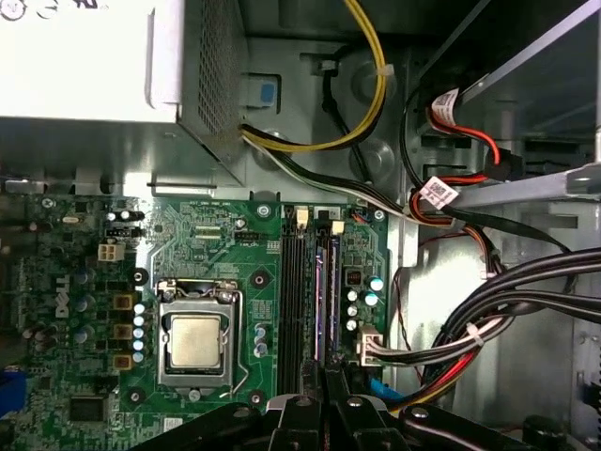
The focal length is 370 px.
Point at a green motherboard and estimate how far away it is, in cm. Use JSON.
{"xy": [202, 240], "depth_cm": 23.2}
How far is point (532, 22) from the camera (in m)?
0.130
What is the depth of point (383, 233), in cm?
23.8
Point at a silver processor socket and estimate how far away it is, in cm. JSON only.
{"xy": [195, 341], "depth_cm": 22.6}
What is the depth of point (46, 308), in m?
0.228
